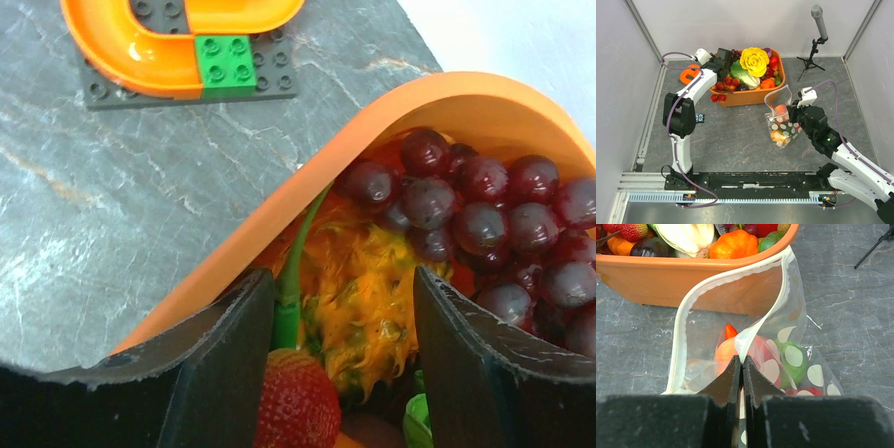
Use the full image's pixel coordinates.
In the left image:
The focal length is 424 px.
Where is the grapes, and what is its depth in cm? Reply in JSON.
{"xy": [513, 235], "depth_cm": 16.4}
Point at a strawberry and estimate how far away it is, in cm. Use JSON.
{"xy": [292, 408], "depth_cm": 12.6}
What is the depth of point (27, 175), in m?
0.233
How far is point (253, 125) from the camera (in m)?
0.284
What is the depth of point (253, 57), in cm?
27.6
